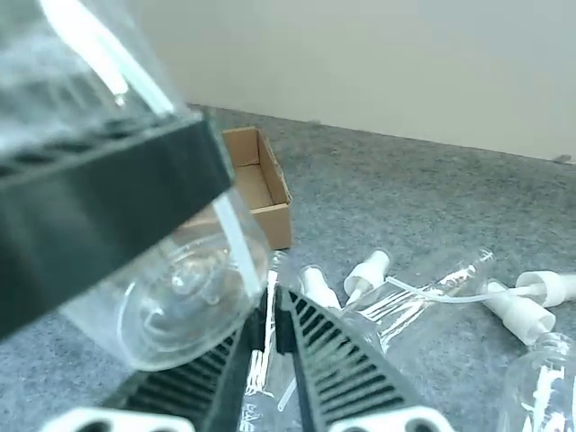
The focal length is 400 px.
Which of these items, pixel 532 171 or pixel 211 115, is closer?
pixel 532 171

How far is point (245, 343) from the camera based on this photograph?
111 millimetres

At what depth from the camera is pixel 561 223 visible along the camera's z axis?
326 mm

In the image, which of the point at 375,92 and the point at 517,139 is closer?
the point at 517,139

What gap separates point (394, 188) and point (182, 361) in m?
0.318

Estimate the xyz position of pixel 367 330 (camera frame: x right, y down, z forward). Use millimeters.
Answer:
(43, 71, 252)

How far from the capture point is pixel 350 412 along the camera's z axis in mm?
79

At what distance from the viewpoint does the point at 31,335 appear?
26.7 centimetres

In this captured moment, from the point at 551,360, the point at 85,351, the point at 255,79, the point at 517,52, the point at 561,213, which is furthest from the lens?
the point at 255,79

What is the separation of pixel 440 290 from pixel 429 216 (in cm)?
8.8

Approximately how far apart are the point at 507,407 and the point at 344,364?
0.159 m

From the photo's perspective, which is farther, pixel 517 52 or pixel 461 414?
pixel 517 52

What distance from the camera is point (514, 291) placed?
0.248 metres

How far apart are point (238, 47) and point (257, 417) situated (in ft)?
1.449

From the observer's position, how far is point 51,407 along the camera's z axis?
0.224 metres

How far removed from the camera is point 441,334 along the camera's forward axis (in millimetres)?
247

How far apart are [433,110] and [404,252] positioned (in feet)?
0.661

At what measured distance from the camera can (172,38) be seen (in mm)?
556

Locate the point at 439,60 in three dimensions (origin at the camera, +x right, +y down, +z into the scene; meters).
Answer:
(0.141, -0.156, 0.408)

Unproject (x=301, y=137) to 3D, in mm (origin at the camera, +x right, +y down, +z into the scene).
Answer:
(3, -96, 492)

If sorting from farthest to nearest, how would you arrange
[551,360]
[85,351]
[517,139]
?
1. [517,139]
2. [85,351]
3. [551,360]

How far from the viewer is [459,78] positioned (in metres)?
0.408
